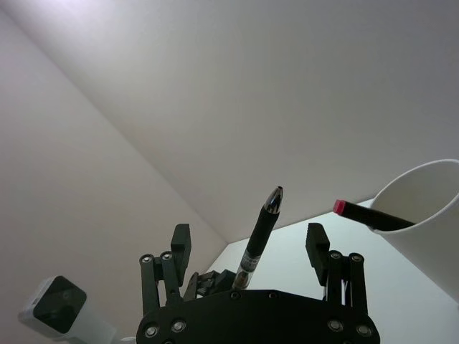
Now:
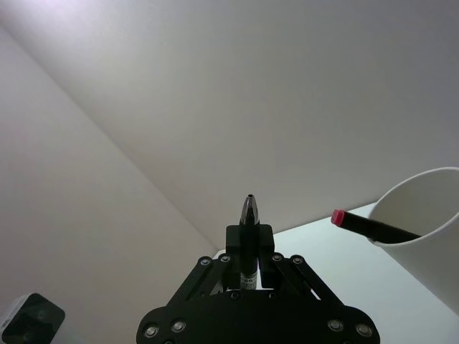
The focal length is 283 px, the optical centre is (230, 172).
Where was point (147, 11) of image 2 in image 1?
[157, 9]
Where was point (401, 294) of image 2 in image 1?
[404, 282]
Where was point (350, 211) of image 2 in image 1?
[357, 203]
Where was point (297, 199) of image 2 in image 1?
[305, 192]
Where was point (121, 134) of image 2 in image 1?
[133, 129]
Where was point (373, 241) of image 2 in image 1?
[372, 229]
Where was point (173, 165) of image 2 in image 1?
[184, 160]
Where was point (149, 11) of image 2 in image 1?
[159, 9]
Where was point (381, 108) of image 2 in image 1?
[387, 102]
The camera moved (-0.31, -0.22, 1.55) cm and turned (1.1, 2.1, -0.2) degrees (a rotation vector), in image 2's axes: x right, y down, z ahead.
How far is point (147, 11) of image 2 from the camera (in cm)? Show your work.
Match in image 1: (157, 9)
Lens distortion: small
With the camera's turn undone = (157, 9) rotated by (-1.1, -2.1, 0.2) degrees = (147, 14)
Disparity in y = 14 - 11 = 3 px, too small to triangulate
Depth ≈ 53.8 cm
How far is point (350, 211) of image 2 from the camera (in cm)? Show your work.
Match in image 1: (357, 203)
Lens distortion: small
With the camera's turn undone = (357, 203) rotated by (-1.1, -2.1, 0.2) degrees = (345, 208)
Disparity in x = 345 - 350 = -5 px, too small to triangulate
Depth ≈ 54.0 cm
